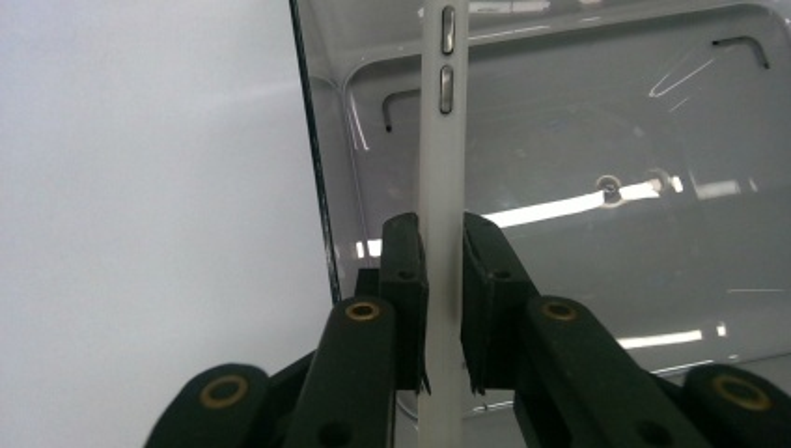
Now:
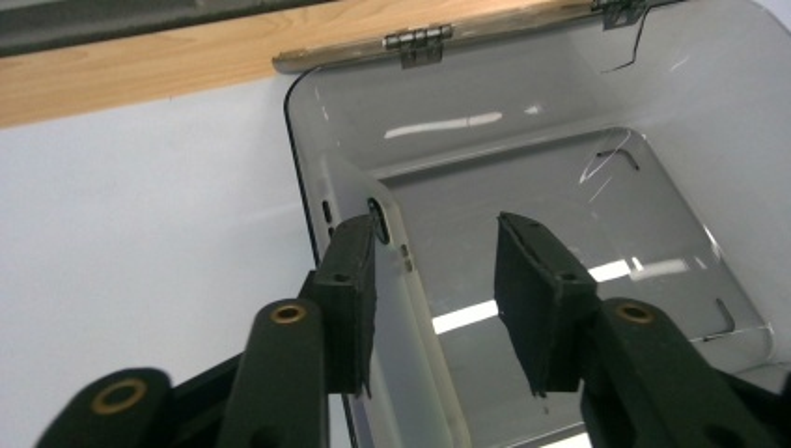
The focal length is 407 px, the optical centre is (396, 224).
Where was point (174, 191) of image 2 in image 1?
[149, 53]
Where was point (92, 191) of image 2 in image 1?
[45, 44]
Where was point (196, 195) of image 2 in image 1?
[177, 60]
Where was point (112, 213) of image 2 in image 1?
[73, 76]
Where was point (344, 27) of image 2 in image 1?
out of view
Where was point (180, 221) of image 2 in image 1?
[156, 93]
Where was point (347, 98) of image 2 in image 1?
out of view
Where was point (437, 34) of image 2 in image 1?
out of view
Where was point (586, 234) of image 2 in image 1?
[677, 152]
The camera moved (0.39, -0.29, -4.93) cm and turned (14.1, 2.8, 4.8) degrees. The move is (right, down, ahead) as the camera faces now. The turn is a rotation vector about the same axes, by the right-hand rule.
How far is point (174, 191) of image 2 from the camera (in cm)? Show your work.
In image 1: (149, 53)
Lens distortion: small
Corrected for the turn = (149, 53) rotated by (-14.1, -2.8, -4.8) degrees = (129, 179)
Disparity in x = 129 - 174 = -45 px
Pixels from centre = 129 - 396 = -267 px
Depth = (focal length · move right - pixels from centre · move ahead) / disparity = (407 · 0.39 - (-267) · (-4.93)) / (-45) = (158.73 - 1316.31) / (-45) = -1157.58 / (-45) = 25.7 cm
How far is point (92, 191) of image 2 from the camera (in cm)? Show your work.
In image 1: (45, 44)
Lens distortion: small
Corrected for the turn = (45, 44) rotated by (-14.1, -2.8, -4.8) degrees = (24, 178)
Disparity in x = 24 - 92 = -68 px
Pixels from centre = 24 - 396 = -372 px
Depth = (focal length · move right - pixels from centre · move ahead) / disparity = (407 · 0.39 - (-372) · (-4.93)) / (-68) = (158.73 - 1833.96) / (-68) = -1675.23 / (-68) = 24.6 cm
